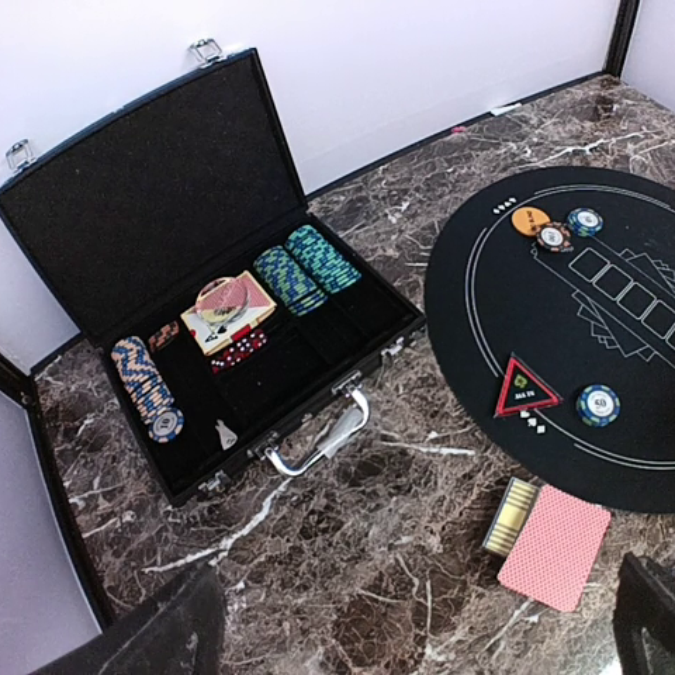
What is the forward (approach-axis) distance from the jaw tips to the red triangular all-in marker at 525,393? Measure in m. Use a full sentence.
Projected onto the approach axis, the distance from the fingertips to the red triangular all-in marker at 525,393 comes to 0.328 m.
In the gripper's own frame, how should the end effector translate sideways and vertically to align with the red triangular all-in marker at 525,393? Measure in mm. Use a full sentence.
The alignment correction needed for the red triangular all-in marker at 525,393 in the gripper's frame is 107 mm to the right and 142 mm down.
